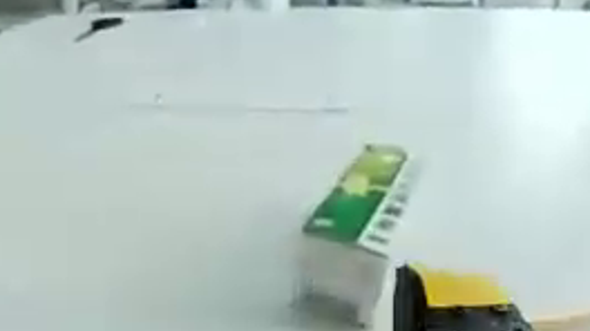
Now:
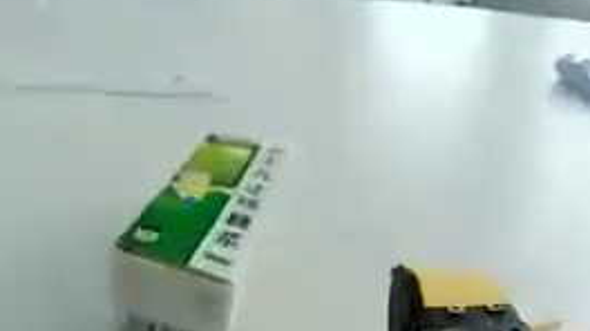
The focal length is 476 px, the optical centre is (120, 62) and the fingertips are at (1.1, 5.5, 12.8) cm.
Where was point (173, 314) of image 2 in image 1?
[342, 284]
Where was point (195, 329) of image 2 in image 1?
[357, 298]
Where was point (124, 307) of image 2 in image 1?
[300, 283]
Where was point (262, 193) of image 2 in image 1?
[410, 191]
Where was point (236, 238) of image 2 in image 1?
[392, 225]
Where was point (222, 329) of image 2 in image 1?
[376, 298]
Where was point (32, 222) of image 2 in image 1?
[215, 221]
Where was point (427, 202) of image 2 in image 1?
[543, 203]
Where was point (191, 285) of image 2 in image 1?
[358, 260]
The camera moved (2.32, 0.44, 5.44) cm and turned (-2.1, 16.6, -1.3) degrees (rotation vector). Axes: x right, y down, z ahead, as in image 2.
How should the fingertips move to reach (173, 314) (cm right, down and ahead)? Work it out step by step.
Same point in image 1: (342, 284)
Lens distortion: too large to triangulate
Depth ≈ 17.5 cm
Right of the camera ≈ 2.2 cm
Down from the camera ≈ 10.3 cm
Offset = (right, down, depth) - fingertips = (2.2, 10.3, 17.5) - (1.1, 5.5, 12.8) = (1.1, 4.8, 4.7) cm
If I closed now, would that point be between the fingertips? no
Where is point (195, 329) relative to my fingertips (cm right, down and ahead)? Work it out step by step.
Same point in image 1: (357, 298)
Lens distortion: too large to triangulate
Depth ≈ 17.2 cm
Right of the camera ≈ 3.1 cm
Down from the camera ≈ 11.0 cm
Offset = (right, down, depth) - fingertips = (3.1, 11.0, 17.2) - (1.1, 5.5, 12.8) = (2.0, 5.5, 4.4) cm
If I closed now, would that point be between the fingertips? no
